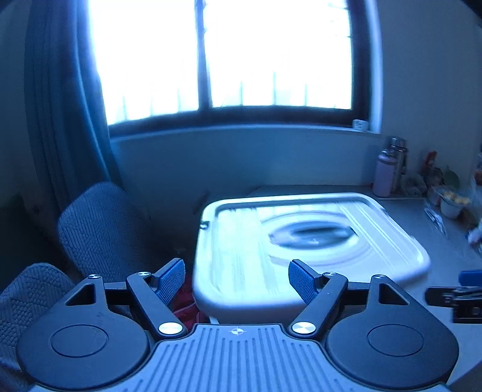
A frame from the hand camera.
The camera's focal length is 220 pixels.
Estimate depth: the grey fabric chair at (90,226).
Approx. 546 millimeters
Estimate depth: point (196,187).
Approx. 908 millimeters
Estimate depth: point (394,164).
Approx. 707 millimeters
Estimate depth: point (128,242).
Approx. 671 millimeters
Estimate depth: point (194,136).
Approx. 816 millimeters
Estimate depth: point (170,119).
Approx. 896 millimeters
